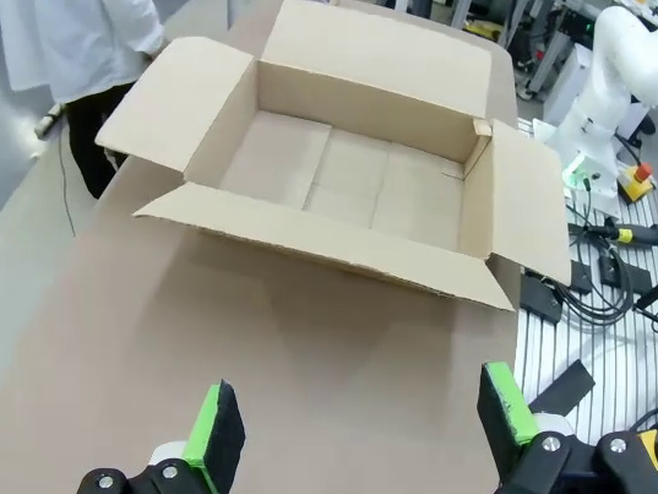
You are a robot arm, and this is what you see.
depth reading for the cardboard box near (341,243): 42.6 centimeters
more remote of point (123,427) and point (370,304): Point (370,304)
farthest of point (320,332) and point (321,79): Point (321,79)
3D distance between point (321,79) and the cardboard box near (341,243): 29.3 centimeters
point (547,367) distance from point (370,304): 36.9 centimeters
